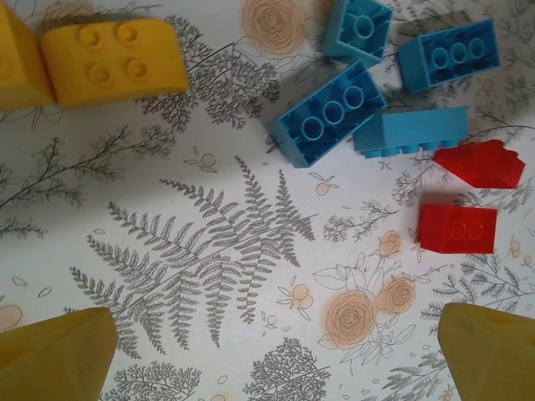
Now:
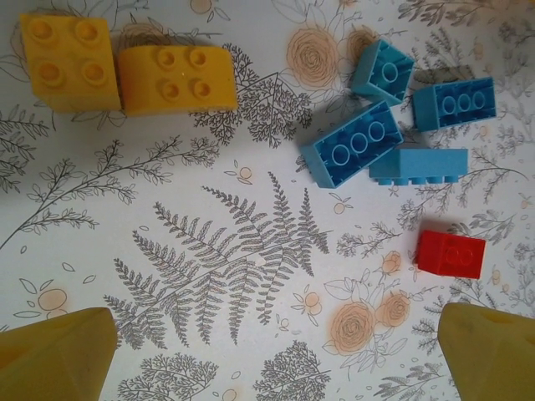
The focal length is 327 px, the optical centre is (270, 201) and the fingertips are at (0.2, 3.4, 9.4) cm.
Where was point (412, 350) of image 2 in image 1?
[422, 337]
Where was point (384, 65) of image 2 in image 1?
[356, 19]
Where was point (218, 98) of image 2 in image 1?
[160, 78]
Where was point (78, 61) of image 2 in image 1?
out of view
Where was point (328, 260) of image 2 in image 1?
[315, 247]
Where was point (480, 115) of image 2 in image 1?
[480, 66]
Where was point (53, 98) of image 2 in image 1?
out of view
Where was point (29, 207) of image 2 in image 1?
out of view
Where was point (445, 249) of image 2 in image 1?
[450, 224]
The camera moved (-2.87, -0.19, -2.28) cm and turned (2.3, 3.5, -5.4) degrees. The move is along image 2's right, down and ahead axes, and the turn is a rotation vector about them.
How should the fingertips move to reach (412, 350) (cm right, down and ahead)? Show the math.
In image 1: (422, 337)
Lens distortion: small
Corrected for the turn = (422, 337) rotated by (-2.3, -3.5, 5.4) degrees = (387, 362)
Shift in x = 387 − 412 = -25 px
Pixels from centre = 387 − 270 = 117 px
Depth = (focal length × move right − pixels from centre × move ahead) ÷ shift = (327 × (-2.87) − 117 × (-2.28)) ÷ (-25) = (-938.49 − (-266.76)) ÷ (-25) = -671.73 ÷ (-25) = 26.9 cm
Right of the camera ≈ 11.8 cm
Down from the camera ≈ 12.4 cm
Offset = (right, down, depth) − fingertips = (11.8, 12.4, 26.9) − (0.2, 3.4, 9.4) = (11.6, 9.0, 17.5) cm
Between the fingers? no
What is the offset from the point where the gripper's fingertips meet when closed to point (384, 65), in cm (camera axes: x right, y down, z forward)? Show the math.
In image 1: (356, 19)
Lens distortion: small
Corrected for the turn = (356, 19) rotated by (-2.3, -3.5, 5.4) degrees = (349, 46)
Shift in x = 349 − 384 = -35 px
Pixels from centre = 349 − 270 = 79 px
Depth = (focal length × move right − pixels from centre × move ahead) ÷ shift = (327 × (-2.87) − 79 × (-2.28)) ÷ (-35) = (-938.49 − (-180.12)) ÷ (-35) = -758.37 ÷ (-35) = 21.7 cm
Right of the camera = (x − centre x) × depth ÷ focal length = (384 − 270) × 21.7 ÷ 327 = 7.6 cm
Down from the camera = (y − centre y) × depth ÷ focal length = (65 − 201) × 21.7 ÷ 327 = -9.0 cm
Offset = (right, down, depth) − fingertips = (7.6, -9.0, 21.7) − (0.2, 3.4, 9.4) = (7.4, -12.4, 12.3) cm
Between the fingers? no
